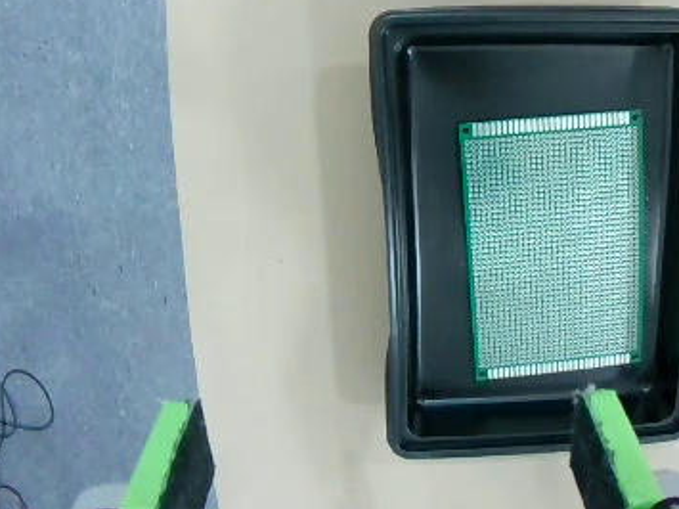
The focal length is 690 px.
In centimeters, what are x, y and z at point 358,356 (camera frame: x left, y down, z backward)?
(-0.9, 4.8, -31.8)

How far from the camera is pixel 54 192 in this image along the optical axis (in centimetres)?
122.3

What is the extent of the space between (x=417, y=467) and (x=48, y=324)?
45.89 inches

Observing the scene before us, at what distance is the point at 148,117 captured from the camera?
1163mm

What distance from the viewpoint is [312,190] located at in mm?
296

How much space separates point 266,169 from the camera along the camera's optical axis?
295mm

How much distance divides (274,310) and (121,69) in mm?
962

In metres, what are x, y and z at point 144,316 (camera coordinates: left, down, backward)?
(0.373, 0.122, -1.283)

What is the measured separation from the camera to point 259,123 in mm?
289

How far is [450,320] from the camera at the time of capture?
306 millimetres

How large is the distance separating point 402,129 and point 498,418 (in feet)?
0.456

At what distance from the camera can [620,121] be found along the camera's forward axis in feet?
0.888

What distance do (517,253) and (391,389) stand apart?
0.264ft

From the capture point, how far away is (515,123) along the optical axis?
27.6 cm

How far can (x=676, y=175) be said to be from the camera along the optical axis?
0.269 meters

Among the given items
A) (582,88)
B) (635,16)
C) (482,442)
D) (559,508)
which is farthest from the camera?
(559,508)

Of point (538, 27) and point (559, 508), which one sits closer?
point (538, 27)

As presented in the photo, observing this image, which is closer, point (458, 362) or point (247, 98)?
point (247, 98)

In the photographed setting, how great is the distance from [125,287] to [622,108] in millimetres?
1137

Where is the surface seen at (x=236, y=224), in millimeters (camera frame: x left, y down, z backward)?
(46, -13, -304)

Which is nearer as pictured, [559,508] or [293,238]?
[293,238]

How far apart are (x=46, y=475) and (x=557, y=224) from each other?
149.8 cm

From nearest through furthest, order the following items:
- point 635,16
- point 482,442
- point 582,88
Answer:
point 635,16 < point 582,88 < point 482,442
